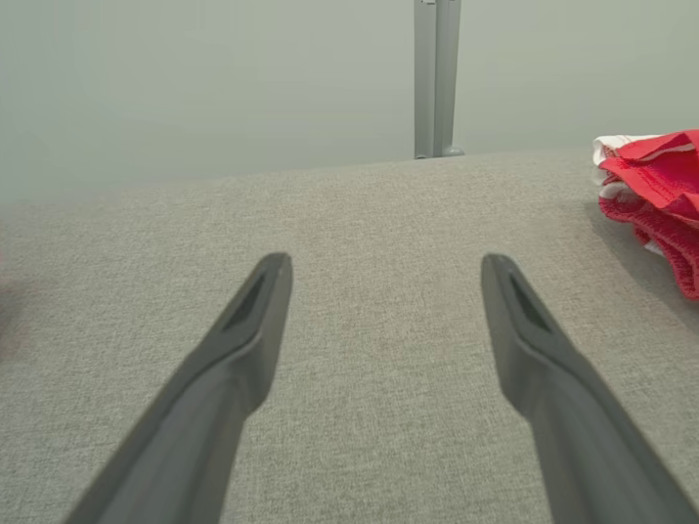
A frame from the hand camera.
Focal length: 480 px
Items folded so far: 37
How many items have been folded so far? 37 items
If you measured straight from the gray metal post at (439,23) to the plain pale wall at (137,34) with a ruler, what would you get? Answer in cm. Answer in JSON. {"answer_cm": 42.1}
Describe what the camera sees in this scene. Two gray gripper fingers reach over a mostly empty gray surface with a woven, fabric-like look. Some folded red and white cloth sits at the right edge. Behind the surface are a pale, plain backdrop and a gray metal post.
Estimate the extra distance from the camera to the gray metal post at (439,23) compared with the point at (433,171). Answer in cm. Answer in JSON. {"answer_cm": 24.1}
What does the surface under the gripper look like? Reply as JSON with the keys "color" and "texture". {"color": "gray", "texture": "woven, fabric-like"}
